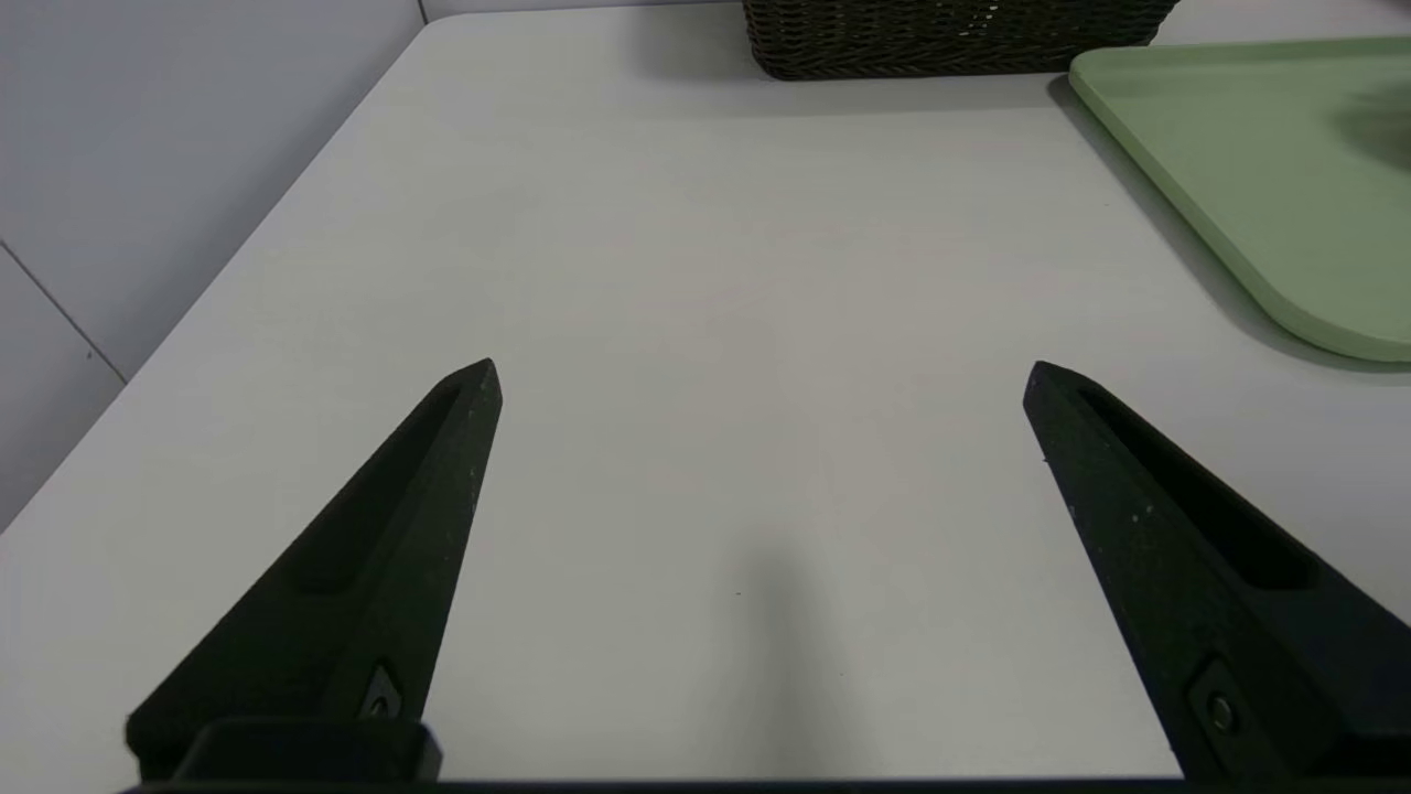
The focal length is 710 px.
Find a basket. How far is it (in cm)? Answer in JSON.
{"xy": [820, 40], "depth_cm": 41.9}
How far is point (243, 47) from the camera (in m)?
0.367
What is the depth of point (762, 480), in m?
0.223
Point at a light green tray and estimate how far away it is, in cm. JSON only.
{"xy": [1261, 128], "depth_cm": 36.4}
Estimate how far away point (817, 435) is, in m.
0.235
